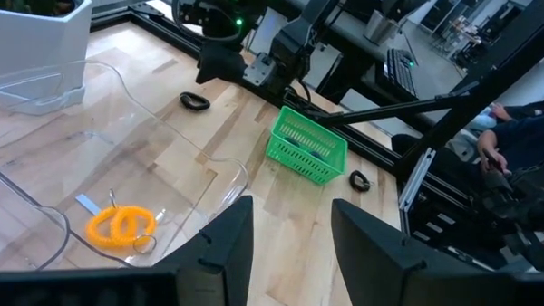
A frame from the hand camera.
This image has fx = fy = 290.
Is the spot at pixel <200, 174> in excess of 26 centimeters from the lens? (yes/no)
Yes.
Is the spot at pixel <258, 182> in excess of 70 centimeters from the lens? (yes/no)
No.
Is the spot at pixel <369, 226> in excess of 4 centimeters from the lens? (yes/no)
Yes.
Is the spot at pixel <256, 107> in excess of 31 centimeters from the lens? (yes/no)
Yes.
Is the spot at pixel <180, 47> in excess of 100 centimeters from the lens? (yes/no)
No.
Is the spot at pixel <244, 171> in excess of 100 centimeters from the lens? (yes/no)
No.
